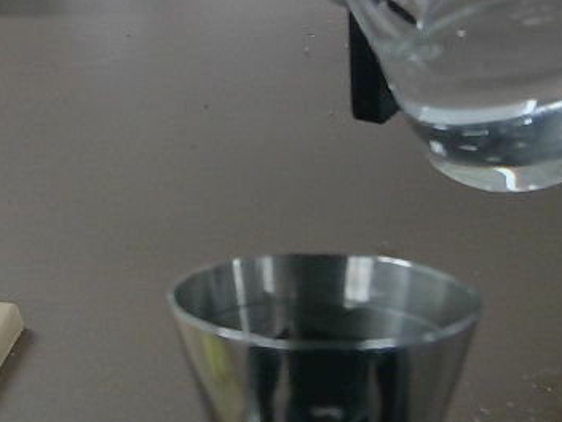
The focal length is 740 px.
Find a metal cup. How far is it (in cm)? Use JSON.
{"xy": [326, 358], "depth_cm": 9.4}
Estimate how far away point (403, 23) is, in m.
0.123
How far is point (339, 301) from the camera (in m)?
0.133
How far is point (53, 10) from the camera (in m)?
0.769
